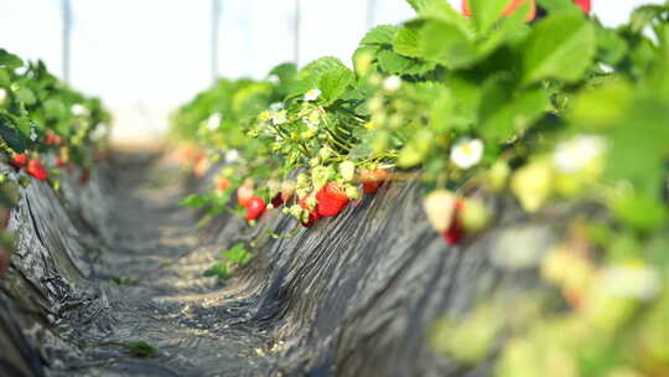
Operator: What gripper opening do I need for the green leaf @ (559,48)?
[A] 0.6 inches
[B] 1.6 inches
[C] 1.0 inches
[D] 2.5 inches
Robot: [D] 2.5 inches
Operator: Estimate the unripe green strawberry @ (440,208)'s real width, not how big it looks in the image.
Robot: 0.8 inches
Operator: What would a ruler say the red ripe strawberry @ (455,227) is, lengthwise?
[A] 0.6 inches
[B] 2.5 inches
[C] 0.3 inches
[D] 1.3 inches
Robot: [D] 1.3 inches
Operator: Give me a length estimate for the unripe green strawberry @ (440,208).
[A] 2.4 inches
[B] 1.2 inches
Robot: [B] 1.2 inches
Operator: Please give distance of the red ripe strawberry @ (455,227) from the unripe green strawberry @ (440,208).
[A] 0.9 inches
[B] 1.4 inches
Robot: [A] 0.9 inches
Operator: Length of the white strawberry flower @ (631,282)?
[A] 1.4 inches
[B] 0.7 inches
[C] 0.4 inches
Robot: [A] 1.4 inches
